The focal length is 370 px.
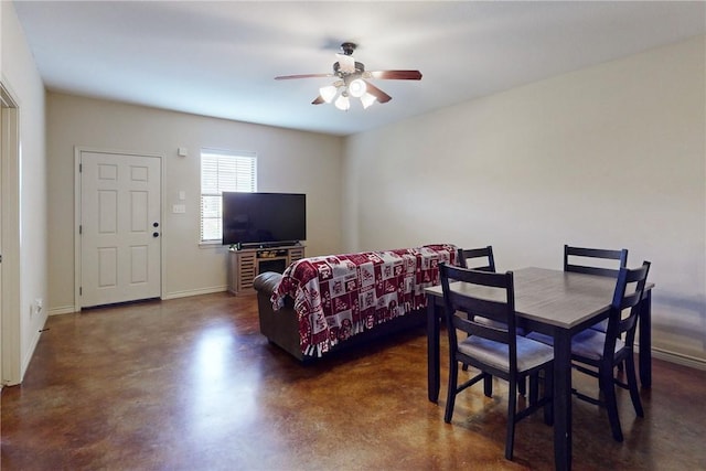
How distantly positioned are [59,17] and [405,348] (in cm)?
369

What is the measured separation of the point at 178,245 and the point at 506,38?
15.2 ft

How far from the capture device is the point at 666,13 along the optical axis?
100 inches

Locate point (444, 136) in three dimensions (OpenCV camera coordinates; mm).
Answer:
(1201, -1311, 4879)

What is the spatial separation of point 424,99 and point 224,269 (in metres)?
3.72

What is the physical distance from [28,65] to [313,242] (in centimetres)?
429

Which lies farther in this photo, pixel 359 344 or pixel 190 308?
pixel 190 308

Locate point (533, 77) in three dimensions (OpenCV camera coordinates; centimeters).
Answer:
(183, -160, 376)

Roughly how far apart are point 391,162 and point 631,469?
4604 millimetres

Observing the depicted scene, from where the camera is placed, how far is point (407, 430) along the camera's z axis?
82.0 inches

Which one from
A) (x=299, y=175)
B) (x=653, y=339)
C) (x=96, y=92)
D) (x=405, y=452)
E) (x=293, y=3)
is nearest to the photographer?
(x=405, y=452)

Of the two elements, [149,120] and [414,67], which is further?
[149,120]

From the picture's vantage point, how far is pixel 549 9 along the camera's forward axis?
251 cm

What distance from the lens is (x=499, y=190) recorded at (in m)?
4.27

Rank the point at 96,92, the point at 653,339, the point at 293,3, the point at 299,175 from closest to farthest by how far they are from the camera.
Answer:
the point at 293,3 → the point at 653,339 → the point at 96,92 → the point at 299,175

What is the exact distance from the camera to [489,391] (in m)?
2.47

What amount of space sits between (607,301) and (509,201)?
2.30m

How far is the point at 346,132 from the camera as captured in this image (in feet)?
20.9

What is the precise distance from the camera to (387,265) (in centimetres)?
318

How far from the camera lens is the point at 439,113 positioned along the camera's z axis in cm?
491

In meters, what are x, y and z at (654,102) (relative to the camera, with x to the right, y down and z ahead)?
(2.52, -1.12, 3.09)

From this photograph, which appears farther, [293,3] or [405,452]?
[293,3]

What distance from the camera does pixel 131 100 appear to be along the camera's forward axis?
455cm
